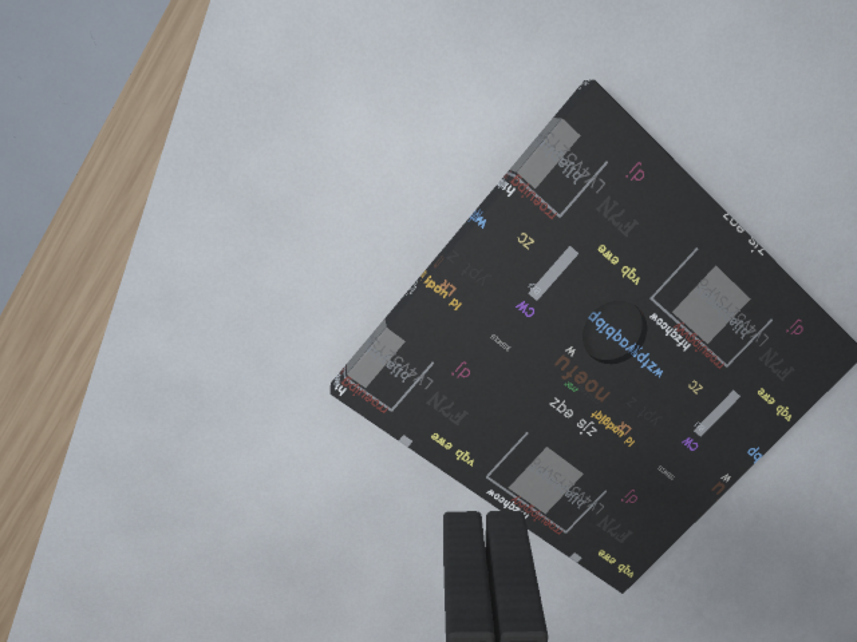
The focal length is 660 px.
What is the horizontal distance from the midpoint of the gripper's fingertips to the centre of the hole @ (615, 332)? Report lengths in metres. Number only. 0.05
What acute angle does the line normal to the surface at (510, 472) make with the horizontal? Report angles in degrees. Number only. 90
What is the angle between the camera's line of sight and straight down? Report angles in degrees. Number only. 20
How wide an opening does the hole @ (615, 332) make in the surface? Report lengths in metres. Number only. 0.02
